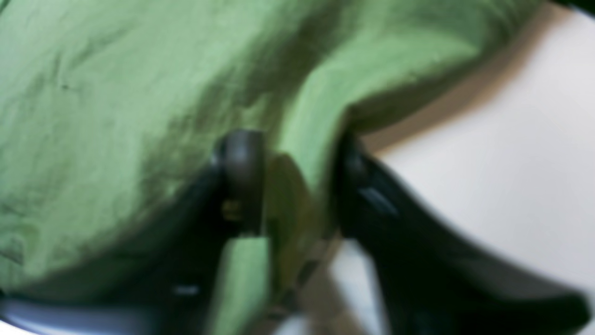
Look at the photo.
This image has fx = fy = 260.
What's the z-distance of the spot at 587,166 from the camera? Roughly is fine. Don't use digits.
=> Eighty-six millimetres
What's the z-distance of the spot at 590,121 from the camera? Roughly is fine. Don't use digits.
=> Eighty-five millimetres
What's the z-distance of the spot at 587,82 from the camera? Roughly is fine. Don't use digits.
=> Eighty-six millimetres
What's the z-distance of the spot at 528,258 from the camera? Roughly is fine. Don't use digits.
=> Ninety-two millimetres
What's the z-distance of the spot at 583,145 from the camera? Roughly is fine. Don't use digits.
=> Eighty-six millimetres
What's the z-distance of the spot at 575,231 from the camera? Roughly is fine. Don't use digits.
=> Eighty-seven millimetres
Estimate how far from the lens the spot at 569,253 is. Roughly is fine. Don't use digits.
=> Eighty-seven millimetres
